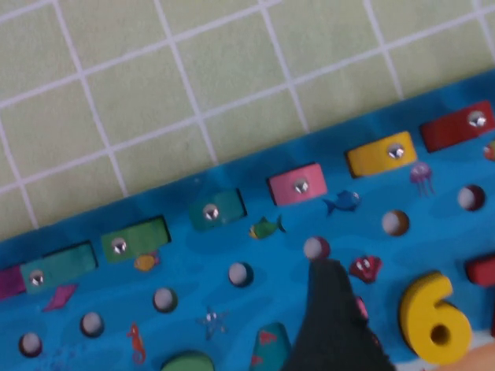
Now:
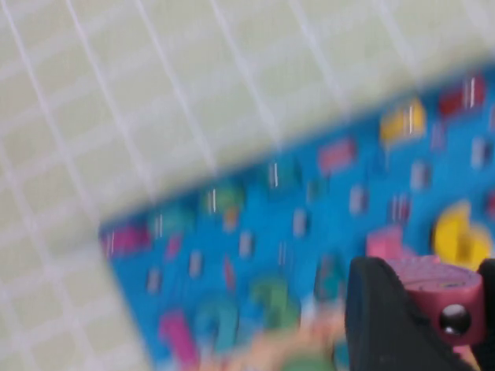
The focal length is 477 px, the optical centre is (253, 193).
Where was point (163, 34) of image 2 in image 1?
out of view
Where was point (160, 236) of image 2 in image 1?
[41, 284]
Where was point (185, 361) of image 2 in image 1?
out of view
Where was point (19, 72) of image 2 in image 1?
out of view
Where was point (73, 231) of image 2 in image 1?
out of view
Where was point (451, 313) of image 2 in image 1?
moved
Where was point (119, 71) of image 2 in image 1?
out of view
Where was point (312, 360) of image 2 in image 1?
out of view
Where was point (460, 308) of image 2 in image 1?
moved
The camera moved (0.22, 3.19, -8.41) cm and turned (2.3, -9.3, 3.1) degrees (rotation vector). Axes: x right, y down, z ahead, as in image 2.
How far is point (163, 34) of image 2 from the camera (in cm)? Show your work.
In image 1: out of view, so can't triangulate
Depth ≈ 36.6 cm
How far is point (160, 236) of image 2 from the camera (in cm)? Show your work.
In image 1: (41, 284)
Lens distortion: small
Corrected for the turn = (41, 284) rotated by (-2.3, 9.3, -3.1) degrees = (132, 307)
Parallax in y = 307 - 236 = 71 px
Pixels from centre = 307 - 193 = 114 px
Depth = (focal length × move down - pixels from centre × move ahead) / parallax = (477 × 3.19 - 114 × (-8.41)) / 71 = (1521.63 - (-958.74)) / 71 = 2480.37 / 71 = 34.9 cm
